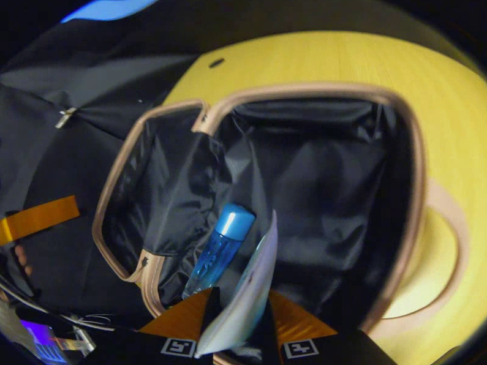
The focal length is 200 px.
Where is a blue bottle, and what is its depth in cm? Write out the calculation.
Position in the image: (218, 252)
Endpoints: (203, 247), (231, 262)
Size in pixels = √((231 - 203)² + (262 - 247)²) = 32 px
Physical size ≈ 3.6 cm
Distance from the camera = focal length · physical size / size in pixels = 200 · 3.6 / 32 = 22.5 cm
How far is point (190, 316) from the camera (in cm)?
9.0
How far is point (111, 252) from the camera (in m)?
0.29
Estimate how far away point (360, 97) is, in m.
0.14
